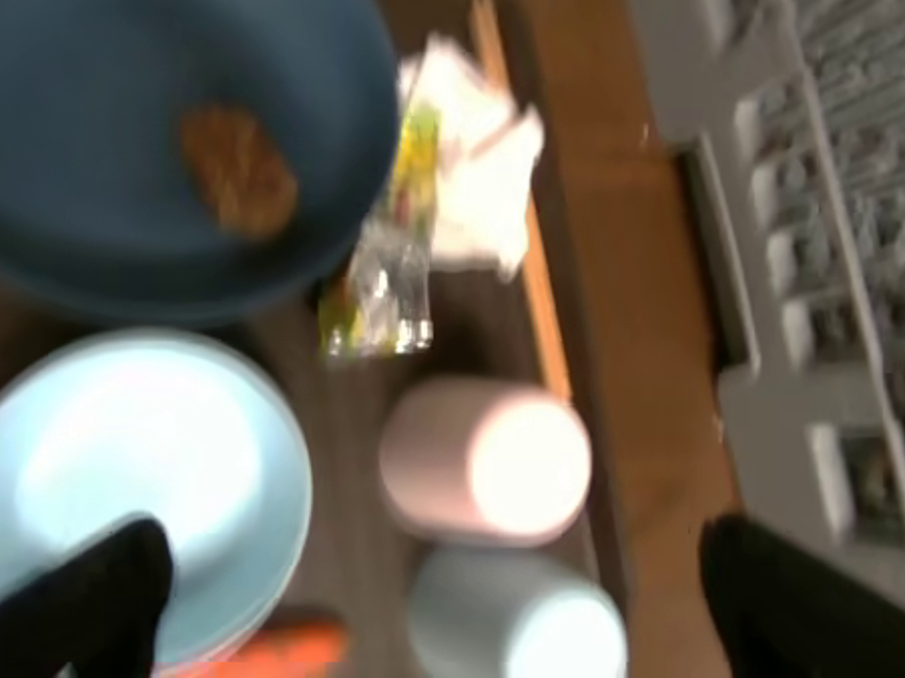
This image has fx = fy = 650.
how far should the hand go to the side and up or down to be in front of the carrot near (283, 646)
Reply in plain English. 6.4 cm to the left and 17.1 cm down to line up with the carrot near (283, 646).
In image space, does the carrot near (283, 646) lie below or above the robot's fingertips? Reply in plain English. The carrot near (283, 646) appears below the robot's fingertips in the image.
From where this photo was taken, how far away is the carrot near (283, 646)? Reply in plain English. About 27.1 cm from the camera.
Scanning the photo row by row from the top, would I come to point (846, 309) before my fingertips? Yes.
